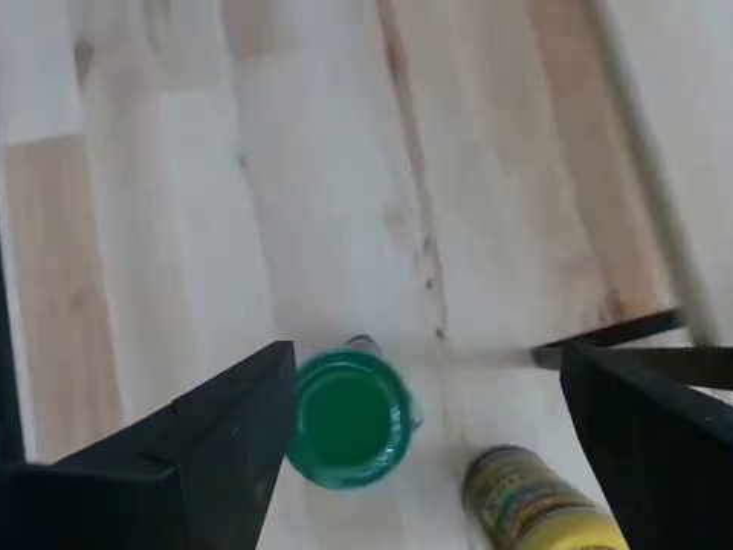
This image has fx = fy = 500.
<question>lateral/vertical alignment correction for the green-lidded jar at x=347, y=417
Report lengths in centimetres. Format: JSON Count left and up as positive.</question>
<answer>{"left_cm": 2.2, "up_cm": -4.1}</answer>
<question>How far apart are the jaw tips and the yellow jar at x=535, y=498 in centimetres? Format: JSON</question>
<answer>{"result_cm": 11.8}</answer>
<question>Would the green-lidded jar at x=347, y=417 remain out ahead of the end effector after it moves 2 cm forward? Format: JSON</question>
<answer>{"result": true}</answer>
